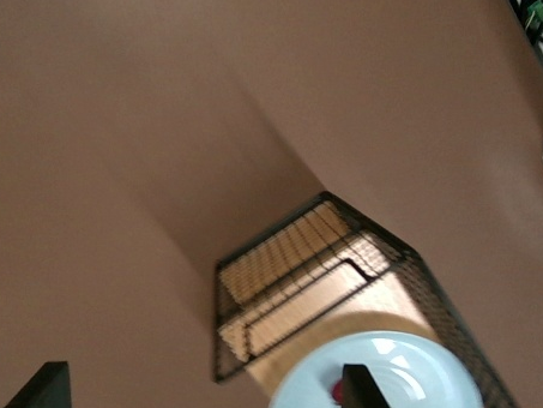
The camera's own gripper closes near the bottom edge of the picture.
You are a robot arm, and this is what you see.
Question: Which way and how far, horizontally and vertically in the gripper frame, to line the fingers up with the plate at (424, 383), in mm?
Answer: It's 176 millimeters to the right and 106 millimeters down in the gripper's frame.

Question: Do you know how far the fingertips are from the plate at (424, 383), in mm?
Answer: The gap is 309 millimeters.

